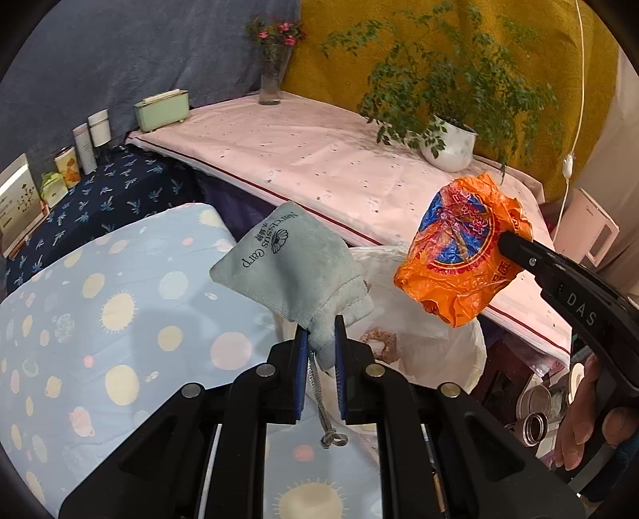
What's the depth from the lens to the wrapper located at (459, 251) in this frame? 16.3 cm
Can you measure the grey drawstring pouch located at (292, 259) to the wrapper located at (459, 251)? 12.4 cm
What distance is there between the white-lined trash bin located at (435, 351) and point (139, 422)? 42.4 cm
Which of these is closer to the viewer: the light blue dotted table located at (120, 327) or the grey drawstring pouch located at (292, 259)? The grey drawstring pouch
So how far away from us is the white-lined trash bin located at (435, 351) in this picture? 34.6 cm
